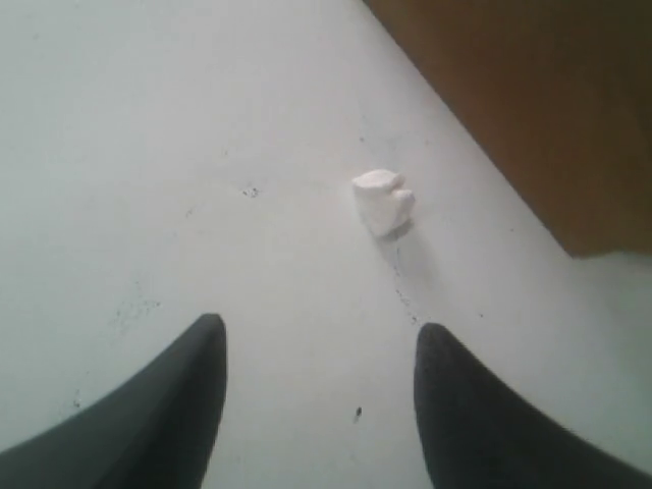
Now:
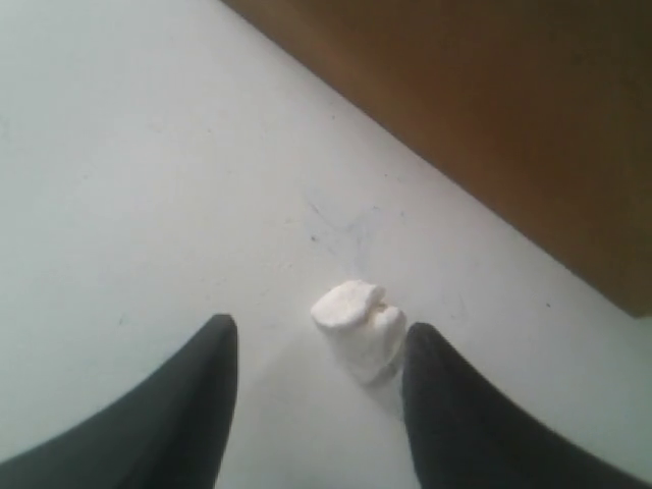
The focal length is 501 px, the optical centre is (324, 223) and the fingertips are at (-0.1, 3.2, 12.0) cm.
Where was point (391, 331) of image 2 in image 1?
[404, 205]
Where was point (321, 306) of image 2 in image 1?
[359, 179]
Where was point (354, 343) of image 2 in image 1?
[376, 205]
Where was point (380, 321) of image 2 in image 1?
[398, 195]
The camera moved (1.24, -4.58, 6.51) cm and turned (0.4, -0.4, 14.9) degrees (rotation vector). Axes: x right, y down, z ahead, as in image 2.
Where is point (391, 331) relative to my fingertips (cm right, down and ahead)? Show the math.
Match in image 1: (404, 205)
Lens distortion: small
Without the rotation = (404, 205) rotated by (-0.4, 0.4, -14.9) degrees = (401, 188)
Disparity in y = 188 − 331 = -143 px
Pixels from centre = 188 − 223 = -35 px
Depth = (focal length × move down − pixels from centre × move ahead) ÷ disparity = (501 × (-4.58) − (-35) × 6.51) ÷ (-143) = (-2294.58 − (-227.85)) ÷ (-143) = -2066.73 ÷ (-143) = 14.5 cm
Right of the camera = (x − centre x) × depth ÷ focal length = (391 − 324) × 14.5 ÷ 501 = 1.9 cm
Down from the camera = (y − centre y) × depth ÷ focal length = (331 − 223) × 14.5 ÷ 501 = 3.1 cm
From the fingertips = (right, down, depth) − fingertips = (1.9, 3.1, 14.5) − (-0.1, 3.2, 12.0) = (2.0, -0.1, 2.5) cm
Between the fingers? no
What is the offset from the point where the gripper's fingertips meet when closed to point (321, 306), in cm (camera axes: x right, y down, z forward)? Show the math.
Match in image 1: (359, 179)
Lens distortion: small
Without the rotation = (359, 179) rotated by (-0.4, 0.4, -14.9) degrees = (350, 174)
Disparity in y = 174 − 306 = -132 px
Pixels from centre = 174 − 223 = -49 px
Depth = (focal length × move down − pixels from centre × move ahead) ÷ disparity = (501 × (-4.58) − (-49) × 6.51) ÷ (-132) = (-2294.58 − (-318.99)) ÷ (-132) = -1975.59 ÷ (-132) = 15.0 cm
Right of the camera = (x − centre x) × depth ÷ focal length = (321 − 324) × 15.0 ÷ 501 = -0.1 cm
Down from the camera = (y − centre y) × depth ÷ focal length = (306 − 223) × 15.0 ÷ 501 = 2.5 cm
From the fingertips = (right, down, depth) − fingertips = (-0.1, 2.5, 15.0) − (-0.1, 3.2, 12.0) = (0.0, -0.7, 3.0) cm
Between the fingers? no
